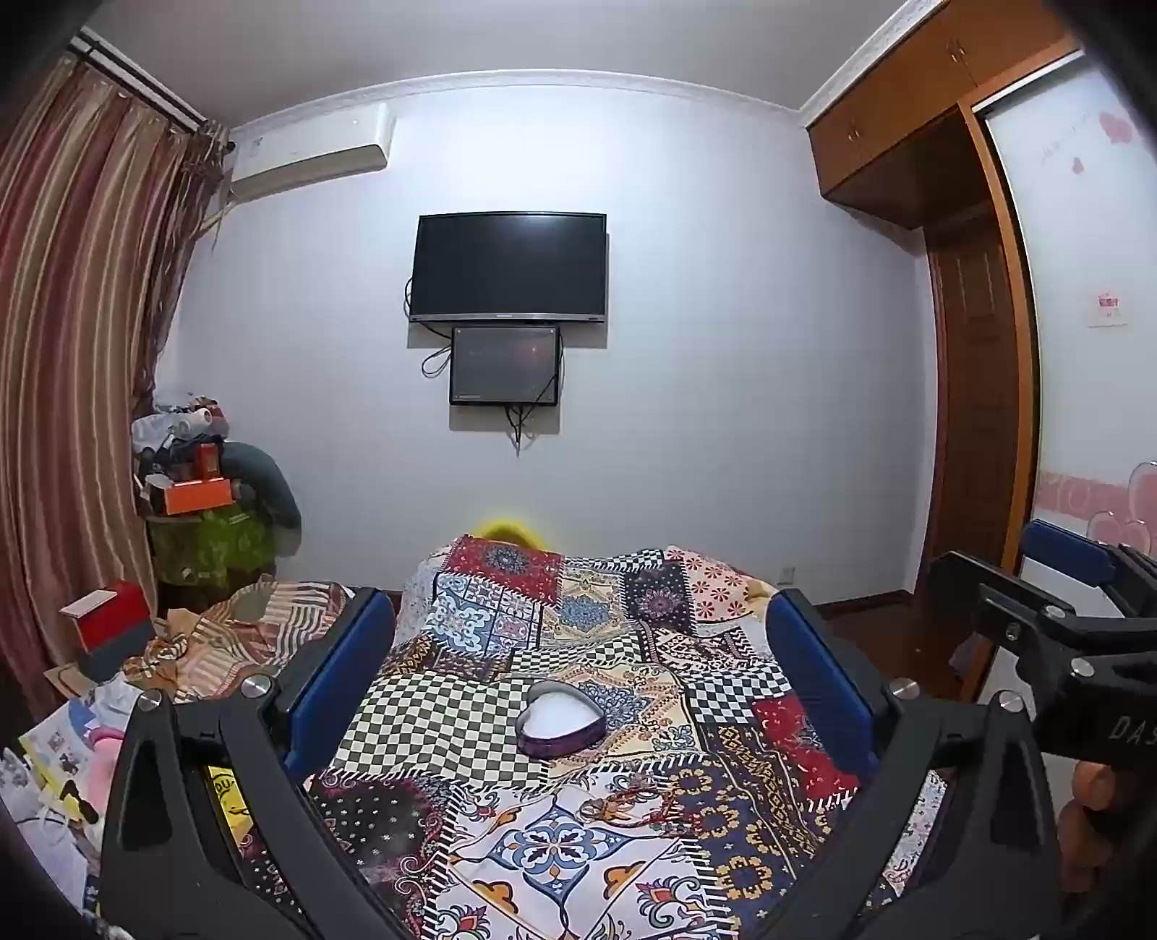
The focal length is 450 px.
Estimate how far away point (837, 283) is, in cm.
166.3
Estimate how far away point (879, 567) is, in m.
1.863
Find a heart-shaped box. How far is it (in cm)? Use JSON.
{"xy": [561, 724], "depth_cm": 43.5}
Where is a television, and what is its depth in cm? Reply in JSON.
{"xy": [508, 266], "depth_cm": 149.2}
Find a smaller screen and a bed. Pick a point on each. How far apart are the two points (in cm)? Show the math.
Smaller screen: pixel (505, 366), depth ≈ 153.2 cm
Bed: pixel (507, 796), depth ≈ 32.5 cm
Gap across the image ≈ 68.9 cm
Depth gap = 153.2 - 32.5 = 120.7 cm
Distance = √(gap across the image² + depth gap²) = √(68.9² + 120.7²) = 139.0 cm
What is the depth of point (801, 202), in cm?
161.0
